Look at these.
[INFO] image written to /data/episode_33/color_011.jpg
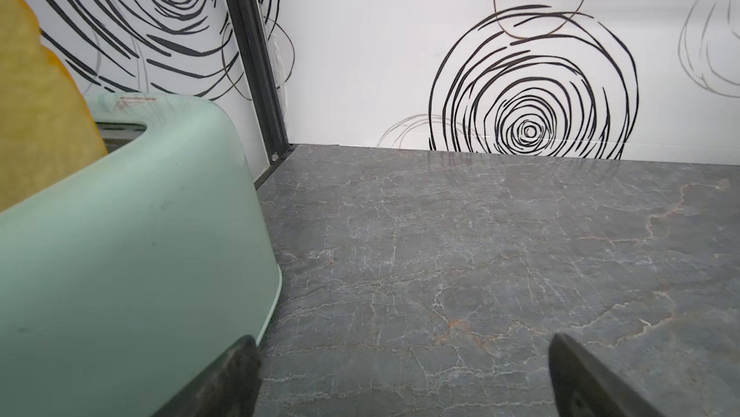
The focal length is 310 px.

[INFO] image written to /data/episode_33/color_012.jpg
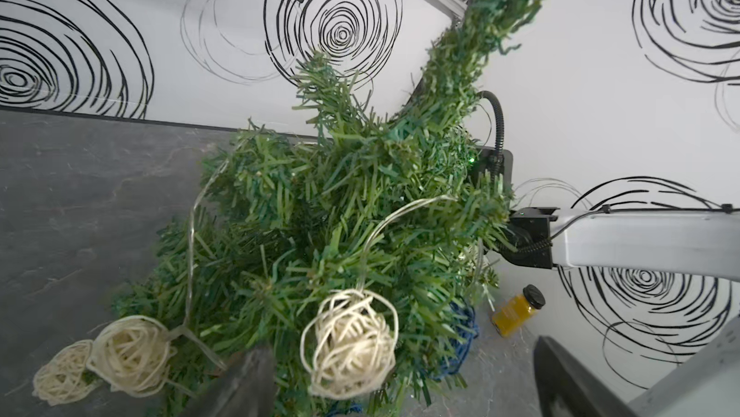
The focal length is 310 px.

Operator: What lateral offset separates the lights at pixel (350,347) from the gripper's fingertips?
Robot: Left 1.8 centimeters.
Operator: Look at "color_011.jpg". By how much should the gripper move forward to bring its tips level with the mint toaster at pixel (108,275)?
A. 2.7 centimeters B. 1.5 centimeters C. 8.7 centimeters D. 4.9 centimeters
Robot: A.
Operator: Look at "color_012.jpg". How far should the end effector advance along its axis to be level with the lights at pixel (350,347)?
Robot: 0.7 centimeters.
